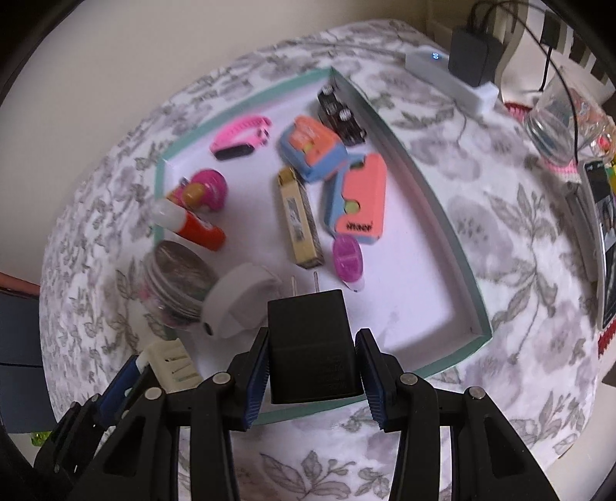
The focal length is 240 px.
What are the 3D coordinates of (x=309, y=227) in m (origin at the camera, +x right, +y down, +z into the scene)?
(-0.002, -0.030, 0.162)

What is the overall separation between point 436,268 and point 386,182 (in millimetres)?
80

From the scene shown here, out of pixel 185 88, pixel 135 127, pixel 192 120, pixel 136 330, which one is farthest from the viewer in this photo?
pixel 135 127

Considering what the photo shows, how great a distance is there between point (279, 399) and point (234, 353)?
10.1 cm

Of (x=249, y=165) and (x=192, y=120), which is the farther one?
(x=192, y=120)

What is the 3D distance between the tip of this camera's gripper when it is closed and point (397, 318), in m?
0.065

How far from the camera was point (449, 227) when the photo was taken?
0.444ft

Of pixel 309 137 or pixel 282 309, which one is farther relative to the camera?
pixel 309 137

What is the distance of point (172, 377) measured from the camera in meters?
0.104

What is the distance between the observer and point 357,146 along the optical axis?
0.189 metres

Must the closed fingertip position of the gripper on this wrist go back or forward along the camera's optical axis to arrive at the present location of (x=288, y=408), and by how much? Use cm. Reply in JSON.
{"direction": "forward", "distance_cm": 2.1}

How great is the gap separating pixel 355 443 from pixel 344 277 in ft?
0.459

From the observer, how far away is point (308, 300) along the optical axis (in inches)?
4.39

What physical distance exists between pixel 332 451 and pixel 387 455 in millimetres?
43

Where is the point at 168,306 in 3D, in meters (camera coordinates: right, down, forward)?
(-0.097, 0.023, 0.138)

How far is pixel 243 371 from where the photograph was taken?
0.081m

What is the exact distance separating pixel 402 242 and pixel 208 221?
0.580 feet

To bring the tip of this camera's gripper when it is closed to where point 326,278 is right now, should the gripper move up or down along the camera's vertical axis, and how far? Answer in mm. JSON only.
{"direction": "up", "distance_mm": 32}

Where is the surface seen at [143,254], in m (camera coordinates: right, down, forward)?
(-0.206, -0.020, 0.236)

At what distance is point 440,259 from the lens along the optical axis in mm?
156

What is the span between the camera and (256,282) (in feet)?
0.487

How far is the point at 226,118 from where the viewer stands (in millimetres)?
217

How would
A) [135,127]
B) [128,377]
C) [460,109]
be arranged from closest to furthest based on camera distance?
1. [128,377]
2. [460,109]
3. [135,127]

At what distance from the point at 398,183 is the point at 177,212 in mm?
169

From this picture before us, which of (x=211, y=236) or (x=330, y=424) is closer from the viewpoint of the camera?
(x=330, y=424)

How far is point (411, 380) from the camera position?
0.237ft

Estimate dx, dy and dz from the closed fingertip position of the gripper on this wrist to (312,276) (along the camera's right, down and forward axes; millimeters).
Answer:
(-1, -33, 47)
